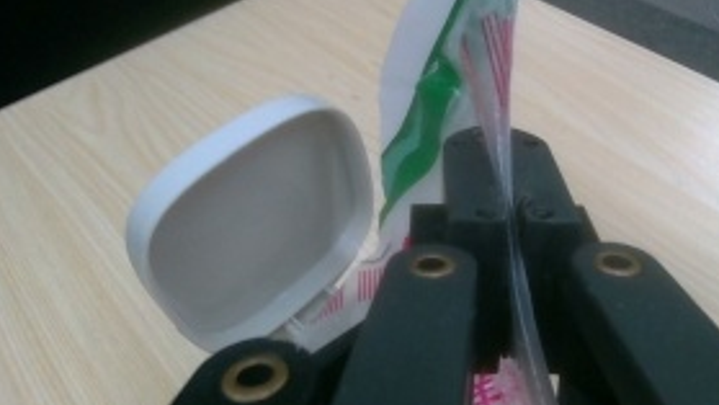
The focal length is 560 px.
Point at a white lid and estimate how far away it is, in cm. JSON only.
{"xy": [251, 215], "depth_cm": 16.6}
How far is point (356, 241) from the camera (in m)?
0.205
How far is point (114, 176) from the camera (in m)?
0.377
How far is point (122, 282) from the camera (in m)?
0.319
